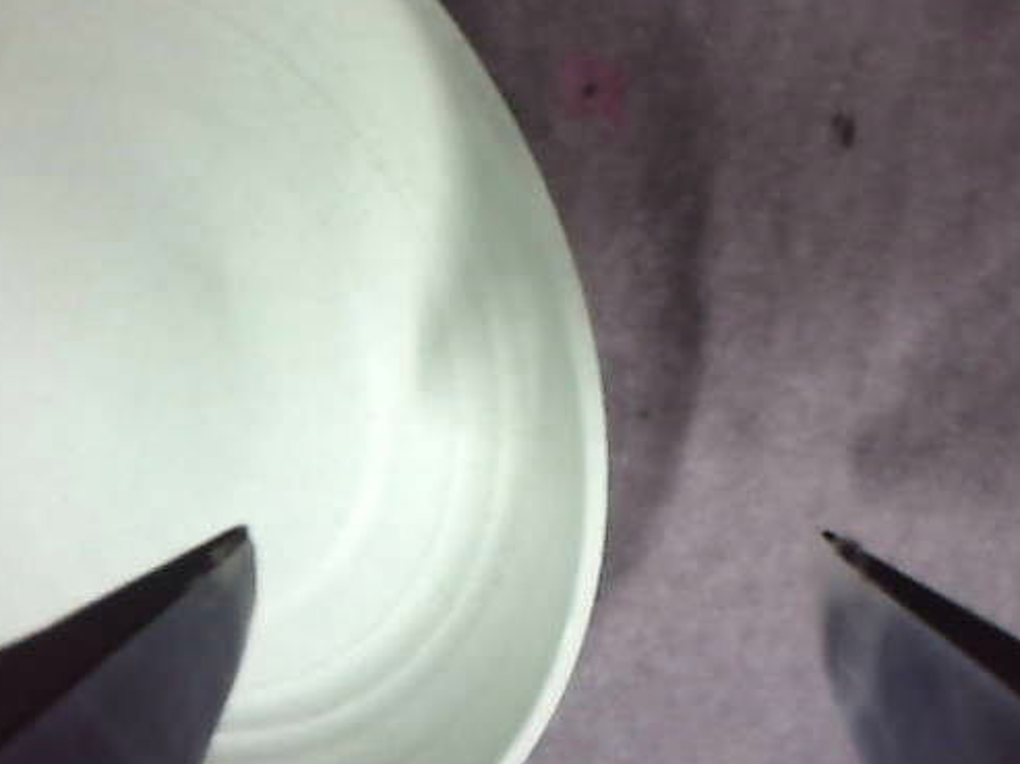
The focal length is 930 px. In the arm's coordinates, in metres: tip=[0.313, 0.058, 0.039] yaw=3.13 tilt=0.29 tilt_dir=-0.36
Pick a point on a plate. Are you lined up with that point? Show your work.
Plate: at (222, 255)
Spot straight below the gripper: (559, 531)
Error right in the picture ≈ -0.067 m
Error up in the picture ≈ 0.035 m
Picture right, in the arm's axes = (cos(yaw), sin(yaw)) = (cos(3.13), sin(3.13)) = (-1.000, 0.012)
Picture up, in the arm's axes = (-sin(yaw), cos(yaw)) = (-0.012, -1.000)
Move = error right · picture right + error up · picture up = -0.067 · (-1.000, 0.012) + 0.035 · (-0.012, -1.000) = (0.067, -0.036) m
Goal = tip + move = (0.313, 0.058) + (0.067, -0.036) = (0.380, 0.022) m
Length of the move = √(0.067² + (-0.036)²) = 0.076 m
Lined up (within 0.02 m)? 0.076 ≥ 0.02, so no
